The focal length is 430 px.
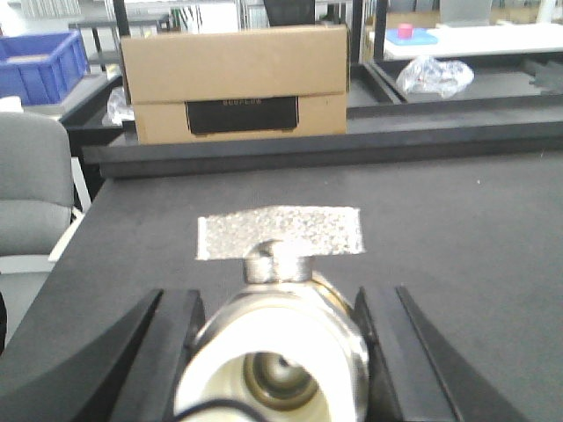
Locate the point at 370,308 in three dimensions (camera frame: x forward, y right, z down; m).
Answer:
(0.100, 0.023, 0.027)

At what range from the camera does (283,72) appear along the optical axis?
36.75 inches

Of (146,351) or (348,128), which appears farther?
(348,128)

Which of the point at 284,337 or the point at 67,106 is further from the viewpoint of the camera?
the point at 67,106

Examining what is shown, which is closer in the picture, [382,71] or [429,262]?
[429,262]

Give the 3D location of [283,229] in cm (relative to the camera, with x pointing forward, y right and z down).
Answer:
(71.3, 2.2, 6.3)

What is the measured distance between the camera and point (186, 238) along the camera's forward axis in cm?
78.4

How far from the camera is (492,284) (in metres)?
0.652

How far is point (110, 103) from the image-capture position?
139.5 cm

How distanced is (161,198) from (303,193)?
0.971 ft

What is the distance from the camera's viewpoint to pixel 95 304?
0.649m

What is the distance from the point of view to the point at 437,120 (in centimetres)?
122.1

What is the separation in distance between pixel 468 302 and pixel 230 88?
2.021 ft

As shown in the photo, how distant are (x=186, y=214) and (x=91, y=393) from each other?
0.794 metres

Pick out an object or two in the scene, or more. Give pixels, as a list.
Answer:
- crumpled clear plastic bag (435, 76)
- flat silver handle (279, 234)

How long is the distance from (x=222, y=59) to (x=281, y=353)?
88.0 centimetres

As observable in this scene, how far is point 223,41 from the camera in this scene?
2.963 feet

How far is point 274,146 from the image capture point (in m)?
0.976
